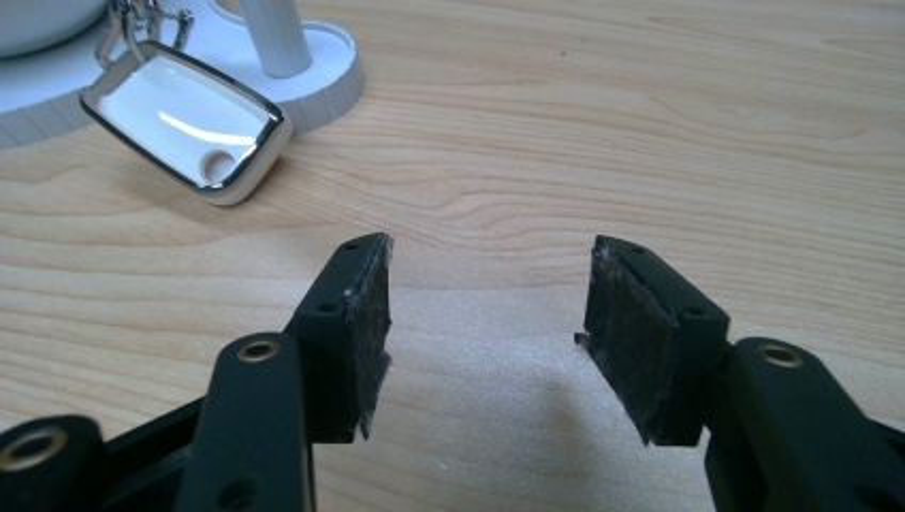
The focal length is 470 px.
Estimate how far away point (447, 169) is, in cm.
17.2
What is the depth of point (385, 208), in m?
0.162
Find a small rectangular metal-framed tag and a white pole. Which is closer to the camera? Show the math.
Small rectangular metal-framed tag: at (193, 120), depth ~ 15.8 cm
White pole: at (287, 50), depth ~ 18.0 cm
Compare the depths: 15.8 < 18.0
Answer: small rectangular metal-framed tag
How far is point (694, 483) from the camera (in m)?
0.110
